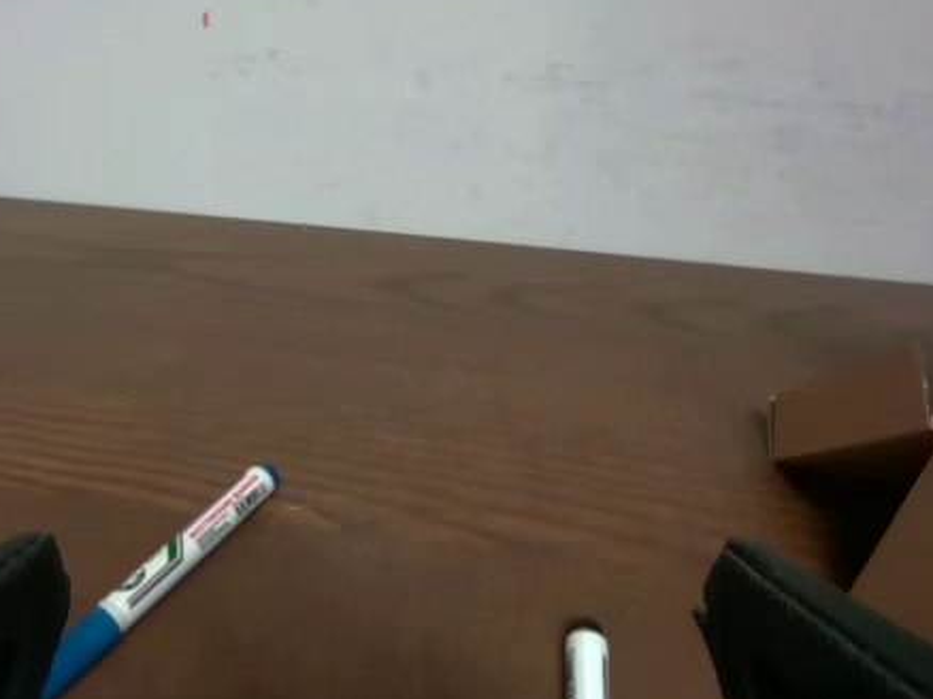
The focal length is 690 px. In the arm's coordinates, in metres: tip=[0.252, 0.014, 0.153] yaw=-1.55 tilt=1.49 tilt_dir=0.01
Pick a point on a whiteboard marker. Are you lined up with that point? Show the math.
Whiteboard marker: at (584, 644)
Where the gripper would land if lowered vertically: below the picture
Error right in the picture ≈ 0.088 m
Error up in the picture ≈ 0.097 m
Picture right, in the arm's axes = (cos(yaw), sin(yaw)) = (cos(-1.55), sin(-1.55)) = (0.021, -1.000)
Picture up, in the arm's axes = (-sin(yaw), cos(yaw)) = (1.000, 0.021)
Move = error right * picture right + error up * picture up = 0.088 * (0.021, -1.000) + 0.097 * (1.000, 0.021) = (0.099, -0.086) m
Goal = tip + move = (0.252, 0.014) + (0.099, -0.086) = (0.351, -0.072) m
Distance to move = sqrt(0.099^2 + (-0.086)^2) = 0.131 m
Lined up (within 0.02 m)? 0.131 >= 0.02, so no
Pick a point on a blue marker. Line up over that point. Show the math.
Blue marker: at (88, 640)
Where the gripper would land if lowered vertically: below the picture
Error right in the picture ≈ -0.097 m
Error up in the picture ≈ 0.096 m
Picture right, in the arm's axes = (cos(yaw), sin(yaw)) = (cos(-1.55), sin(-1.55)) = (0.021, -1.000)
Picture up, in the arm's axes = (-sin(yaw), cos(yaw)) = (1.000, 0.021)
Move = error right * picture right + error up * picture up = -0.097 * (0.021, -1.000) + 0.096 * (1.000, 0.021) = (0.094, 0.099) m
Goal = tip + move = (0.252, 0.014) + (0.094, 0.099) = (0.346, 0.113) m
Distance to move = sqrt(0.094^2 + 0.099^2) = 0.137 m
Already lined up (within 0.02 m)? 0.137 >= 0.02, so no
